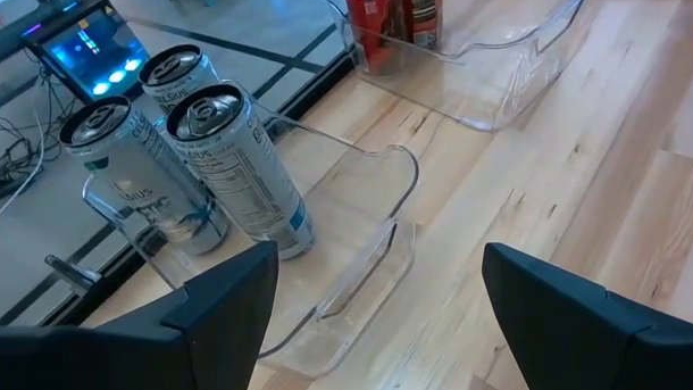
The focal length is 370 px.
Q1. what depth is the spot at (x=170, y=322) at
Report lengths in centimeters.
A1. Roughly 6.1 cm.

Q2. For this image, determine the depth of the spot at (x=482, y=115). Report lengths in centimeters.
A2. I'd estimate 40.4 cm.

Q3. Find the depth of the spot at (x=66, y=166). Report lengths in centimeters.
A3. About 208.0 cm.

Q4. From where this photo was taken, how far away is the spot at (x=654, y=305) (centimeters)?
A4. I'd say 25.4 cm.

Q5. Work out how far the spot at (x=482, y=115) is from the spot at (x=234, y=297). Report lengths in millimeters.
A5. Just about 387 mm.

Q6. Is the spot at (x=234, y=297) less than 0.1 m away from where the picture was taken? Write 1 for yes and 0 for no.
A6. 1

